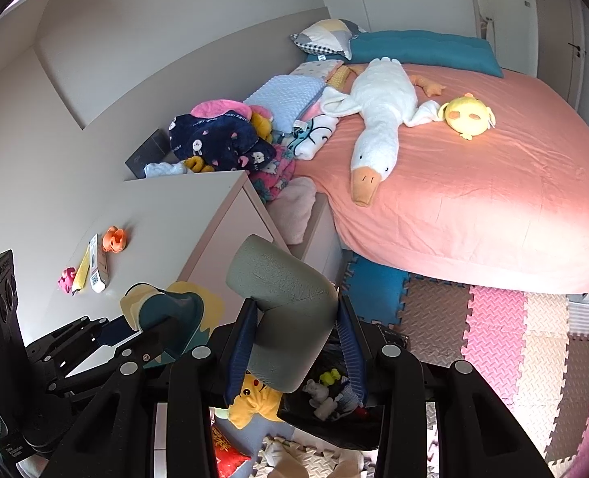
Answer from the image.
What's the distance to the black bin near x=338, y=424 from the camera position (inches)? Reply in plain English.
The distance from the camera to the black bin near x=338, y=424 is 25.9 inches.
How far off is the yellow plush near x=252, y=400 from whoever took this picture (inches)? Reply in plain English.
The photo places the yellow plush near x=252, y=400 at a depth of 29.6 inches.
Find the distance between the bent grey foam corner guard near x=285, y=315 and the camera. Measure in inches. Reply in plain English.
The bent grey foam corner guard near x=285, y=315 sits 4.3 inches from the camera.
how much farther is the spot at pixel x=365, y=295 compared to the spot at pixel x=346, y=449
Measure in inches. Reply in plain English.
The depth of the spot at pixel x=365, y=295 minus the depth of the spot at pixel x=346, y=449 comes out to 14.0 inches.
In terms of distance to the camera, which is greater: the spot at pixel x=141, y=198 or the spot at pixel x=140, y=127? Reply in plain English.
In terms of distance to the camera, between the spot at pixel x=141, y=198 and the spot at pixel x=140, y=127 the larger belongs to the spot at pixel x=140, y=127.
